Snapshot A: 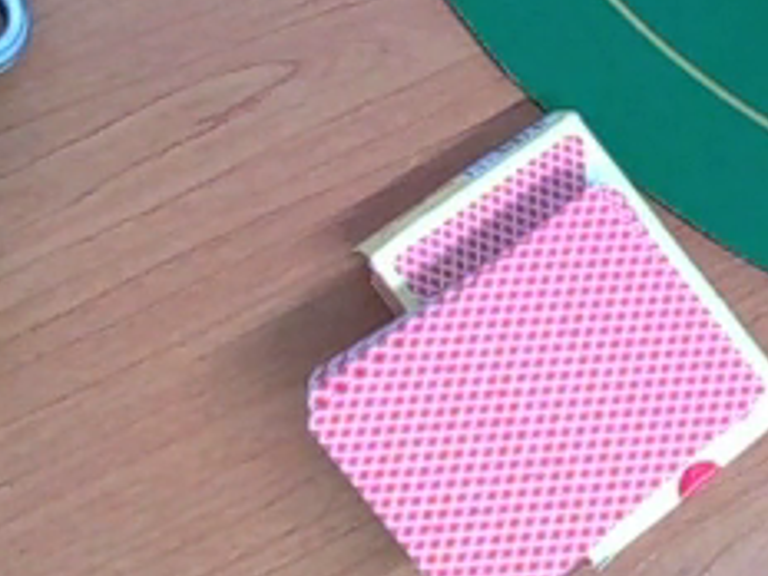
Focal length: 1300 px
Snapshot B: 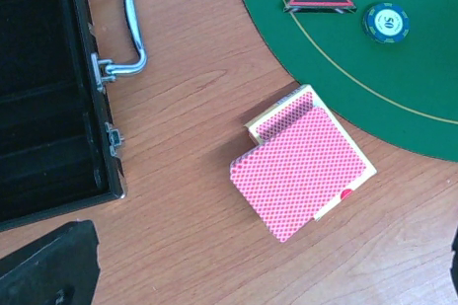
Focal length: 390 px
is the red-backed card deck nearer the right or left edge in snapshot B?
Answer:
right
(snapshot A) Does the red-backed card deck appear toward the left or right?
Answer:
right
